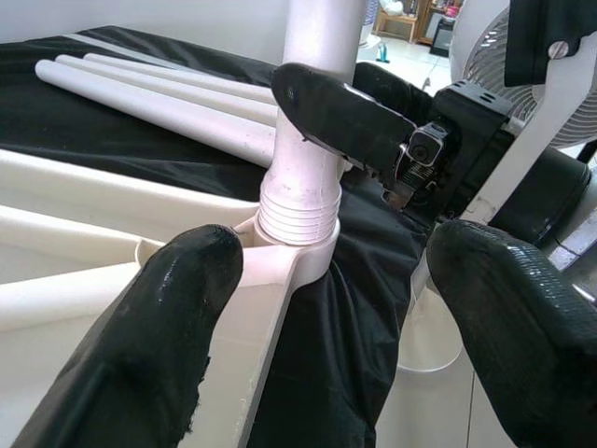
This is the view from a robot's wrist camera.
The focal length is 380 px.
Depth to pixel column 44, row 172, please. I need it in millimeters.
276 millimeters
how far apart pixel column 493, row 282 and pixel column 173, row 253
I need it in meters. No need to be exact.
0.06 meters
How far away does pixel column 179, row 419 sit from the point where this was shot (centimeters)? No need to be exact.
6 centimeters
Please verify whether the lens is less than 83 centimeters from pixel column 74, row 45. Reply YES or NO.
YES
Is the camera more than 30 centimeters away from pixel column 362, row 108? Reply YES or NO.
NO
